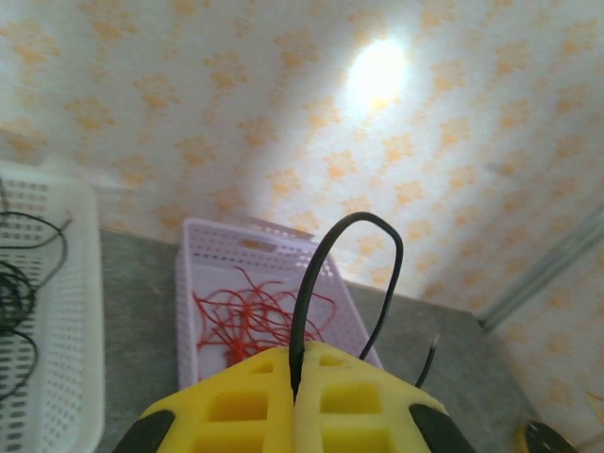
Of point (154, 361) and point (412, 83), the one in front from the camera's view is point (154, 361).
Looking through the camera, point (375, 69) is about 0.505 m away.
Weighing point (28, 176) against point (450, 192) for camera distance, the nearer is point (28, 176).
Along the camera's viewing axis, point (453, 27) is 0.485 m out.
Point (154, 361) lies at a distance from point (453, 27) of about 0.568 m.
